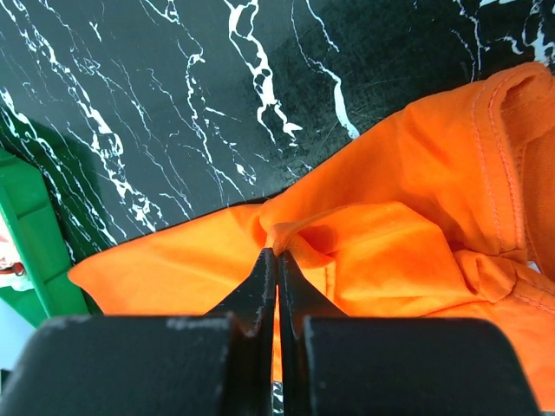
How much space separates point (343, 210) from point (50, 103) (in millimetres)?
343

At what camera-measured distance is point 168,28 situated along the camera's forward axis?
22.9cm

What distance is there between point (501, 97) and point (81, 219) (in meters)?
0.474

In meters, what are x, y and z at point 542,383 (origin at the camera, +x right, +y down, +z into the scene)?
(0.130, 0.085, 0.167)

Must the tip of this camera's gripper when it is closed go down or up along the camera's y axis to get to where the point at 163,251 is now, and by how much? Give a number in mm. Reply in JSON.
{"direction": "down", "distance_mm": 23}

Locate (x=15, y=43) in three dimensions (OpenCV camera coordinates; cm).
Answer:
(-26.7, -16.9, 33.8)

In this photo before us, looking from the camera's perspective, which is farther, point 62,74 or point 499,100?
point 62,74

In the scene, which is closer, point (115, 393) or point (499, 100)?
point (115, 393)

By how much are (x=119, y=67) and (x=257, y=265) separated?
23.9cm

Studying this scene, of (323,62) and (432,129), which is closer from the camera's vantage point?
(432,129)

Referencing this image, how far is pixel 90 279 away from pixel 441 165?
51.4 centimetres

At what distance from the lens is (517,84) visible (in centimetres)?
12.7

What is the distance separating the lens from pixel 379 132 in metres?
0.178

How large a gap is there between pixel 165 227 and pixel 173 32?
0.612 feet

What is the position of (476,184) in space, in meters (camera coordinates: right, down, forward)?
(0.086, -0.012, 0.148)

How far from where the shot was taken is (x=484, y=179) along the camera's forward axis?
143 mm

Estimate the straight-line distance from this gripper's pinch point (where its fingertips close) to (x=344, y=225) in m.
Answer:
0.062

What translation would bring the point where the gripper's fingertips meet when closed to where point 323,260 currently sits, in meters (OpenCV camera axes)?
(0.027, 0.009, 0.048)

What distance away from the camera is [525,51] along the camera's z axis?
5.44 inches

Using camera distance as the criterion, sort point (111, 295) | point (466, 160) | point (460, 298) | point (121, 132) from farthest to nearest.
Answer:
point (111, 295), point (121, 132), point (460, 298), point (466, 160)

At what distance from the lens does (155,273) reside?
0.392m

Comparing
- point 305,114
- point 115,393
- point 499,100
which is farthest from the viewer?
point 305,114

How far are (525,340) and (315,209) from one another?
0.418 feet

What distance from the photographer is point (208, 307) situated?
1.189ft

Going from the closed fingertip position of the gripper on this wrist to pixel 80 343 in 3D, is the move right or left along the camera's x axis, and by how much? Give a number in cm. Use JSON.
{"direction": "left", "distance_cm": 1.8}

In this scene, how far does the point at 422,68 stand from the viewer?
160 mm

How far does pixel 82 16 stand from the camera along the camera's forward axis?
0.881 feet
